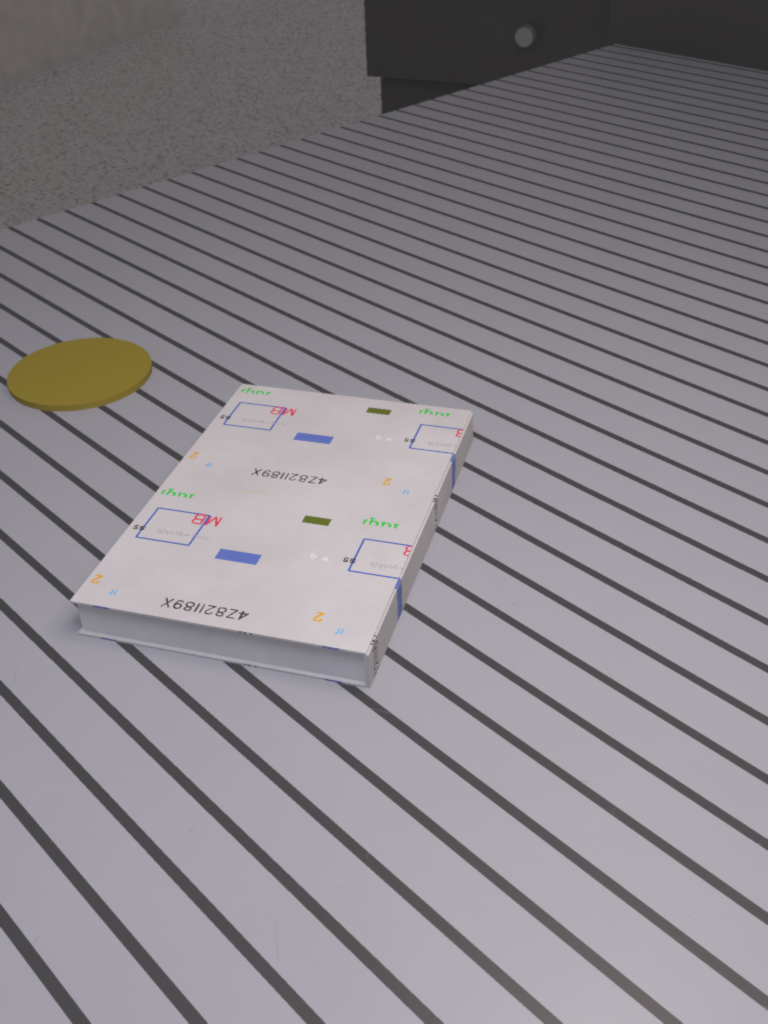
### Is it the coaster seen at 79,374 or the book seen at 284,535 that's closer to the camera? Tell me briefly.
The book is in front.

### If I'm looking through this camera, how far away is pixel 210,498? Tell me briefly.
Close to 51.6 cm.

### Is pixel 744,491 less than 36 cm away from where the picture was taken?
no

### What's the z-distance of pixel 143,317 from the camera? Tell me briefly.
Close to 72.4 cm.

### What is the depth value of pixel 17,14? Tell me briefly.
About 404.5 cm from the camera.

